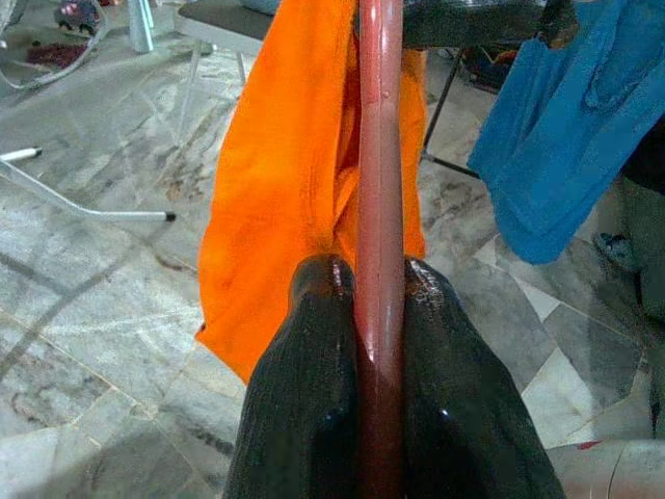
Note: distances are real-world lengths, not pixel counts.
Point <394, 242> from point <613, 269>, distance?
140.8 cm
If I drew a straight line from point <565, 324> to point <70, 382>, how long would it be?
112.0 cm
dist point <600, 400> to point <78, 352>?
111.1 cm
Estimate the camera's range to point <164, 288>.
96.0 cm
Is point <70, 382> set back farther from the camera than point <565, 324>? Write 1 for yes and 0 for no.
0
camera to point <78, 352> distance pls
83.8 cm
